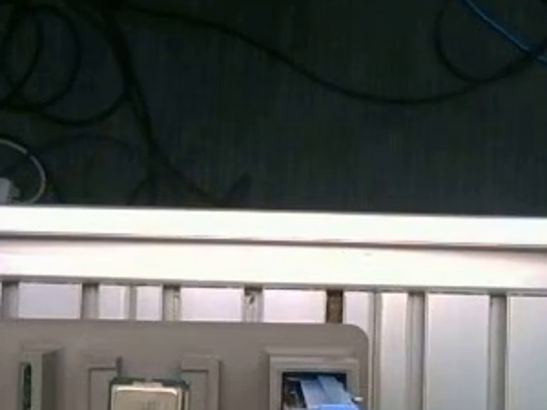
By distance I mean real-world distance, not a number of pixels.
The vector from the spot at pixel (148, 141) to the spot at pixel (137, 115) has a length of 0.05 metres.
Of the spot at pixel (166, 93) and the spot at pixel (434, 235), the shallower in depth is the spot at pixel (434, 235).
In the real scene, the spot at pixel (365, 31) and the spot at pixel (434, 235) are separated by 0.91 metres, point to point.
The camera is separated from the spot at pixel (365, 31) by 1.21 metres.
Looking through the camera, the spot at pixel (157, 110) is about 1.20 metres away.
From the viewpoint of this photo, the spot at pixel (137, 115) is 1.20 metres away.
